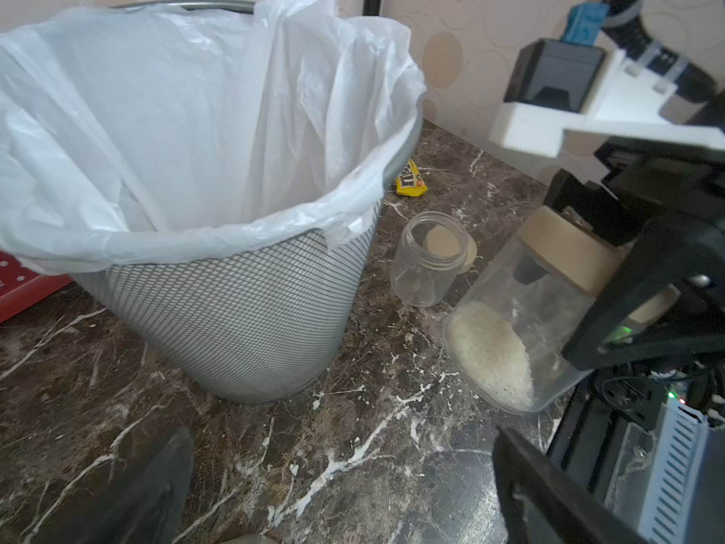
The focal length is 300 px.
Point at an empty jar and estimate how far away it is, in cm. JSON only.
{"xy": [426, 263], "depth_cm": 35.8}
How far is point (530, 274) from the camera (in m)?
0.184
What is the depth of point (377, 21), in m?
0.225
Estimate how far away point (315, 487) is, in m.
0.308
